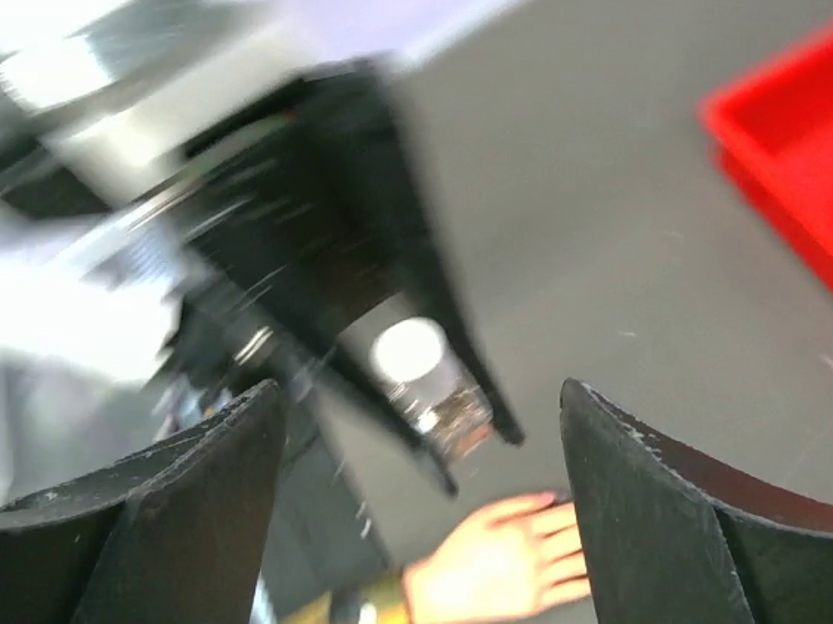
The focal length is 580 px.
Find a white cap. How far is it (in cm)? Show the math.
Position in the image: (406, 351)
Opposite edges: (373, 368), (444, 333)
Apparent span = sqrt((444 - 373)^2 + (368 - 333)^2) = 79 px
Physical span ≈ 2.0 cm
Distance from the camera = focal length * physical span / apparent span = 580 * 2.0 / 79 = 14.7 cm
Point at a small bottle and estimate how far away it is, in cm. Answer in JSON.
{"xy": [430, 385], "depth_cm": 15.4}
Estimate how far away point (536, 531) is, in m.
0.454
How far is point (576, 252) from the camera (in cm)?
56.0
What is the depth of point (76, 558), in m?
0.061
